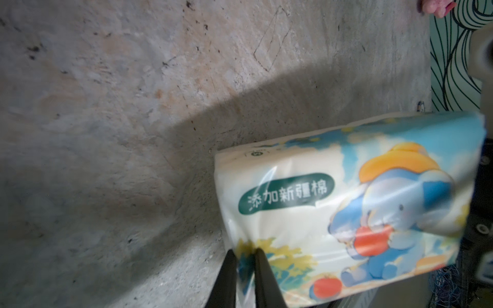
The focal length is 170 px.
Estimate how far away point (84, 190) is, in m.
0.090
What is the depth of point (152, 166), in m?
0.105
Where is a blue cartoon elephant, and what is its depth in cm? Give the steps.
Position in the image: (399, 202)
Edges: (348, 286), (427, 153)
Span in the image = √((427 - 348)² + (286 - 153)²) = 155 px
Real span ≈ 8.2 cm
Distance from the camera = focal length × real span / span in the image = 170 × 8.2 / 155 = 9.0 cm
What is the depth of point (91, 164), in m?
0.090
